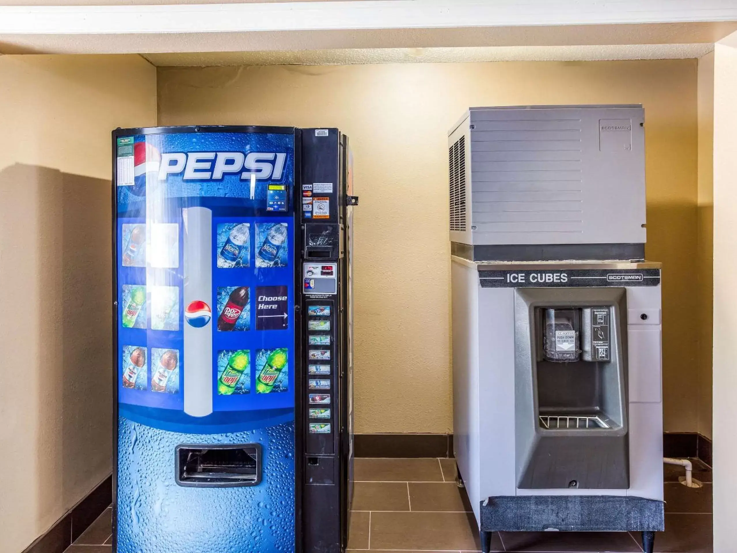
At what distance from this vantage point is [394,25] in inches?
72.2

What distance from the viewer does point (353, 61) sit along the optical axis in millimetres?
3425

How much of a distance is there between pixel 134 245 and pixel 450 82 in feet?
6.58

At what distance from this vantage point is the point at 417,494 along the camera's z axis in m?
3.06

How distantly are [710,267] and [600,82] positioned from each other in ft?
3.80

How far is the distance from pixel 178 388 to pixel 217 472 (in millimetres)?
362

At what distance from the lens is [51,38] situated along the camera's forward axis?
1.91 metres

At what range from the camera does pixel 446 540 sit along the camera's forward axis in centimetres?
259

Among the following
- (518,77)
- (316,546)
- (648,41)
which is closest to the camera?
(648,41)

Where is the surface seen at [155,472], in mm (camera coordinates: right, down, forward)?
(-797, 732, 2315)

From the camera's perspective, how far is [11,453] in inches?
86.2

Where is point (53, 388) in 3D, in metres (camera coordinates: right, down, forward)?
(-1.26, 0.45, 2.48)

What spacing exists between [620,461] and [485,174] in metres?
1.18

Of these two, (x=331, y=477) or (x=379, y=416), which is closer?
(x=331, y=477)

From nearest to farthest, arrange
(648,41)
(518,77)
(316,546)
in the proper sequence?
1. (648,41)
2. (316,546)
3. (518,77)

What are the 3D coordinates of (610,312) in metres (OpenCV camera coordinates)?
(0.89, 0.13, 2.30)

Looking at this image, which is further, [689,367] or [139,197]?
[689,367]

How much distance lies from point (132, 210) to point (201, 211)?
27 cm

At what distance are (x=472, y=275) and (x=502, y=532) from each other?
1.15 metres

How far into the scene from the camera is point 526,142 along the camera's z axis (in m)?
2.40

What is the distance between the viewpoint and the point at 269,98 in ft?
11.4

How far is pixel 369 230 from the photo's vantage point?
3504mm

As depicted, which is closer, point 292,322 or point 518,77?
point 292,322
